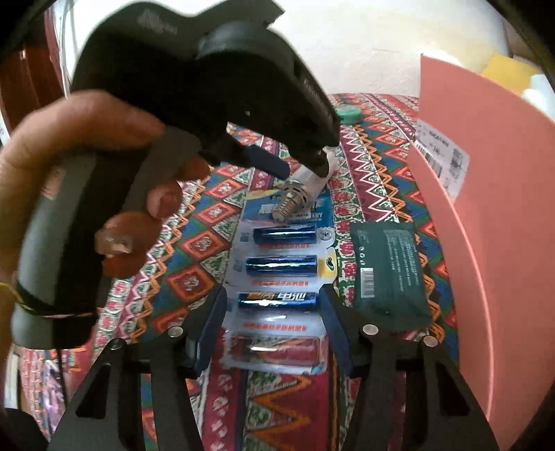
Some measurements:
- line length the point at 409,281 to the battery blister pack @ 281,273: 9.1cm
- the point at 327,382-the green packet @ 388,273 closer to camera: the point at 327,382
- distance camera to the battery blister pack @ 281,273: 15.2cm
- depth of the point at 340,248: 15.5cm
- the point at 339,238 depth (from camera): 16.2cm
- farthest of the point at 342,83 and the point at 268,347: the point at 342,83
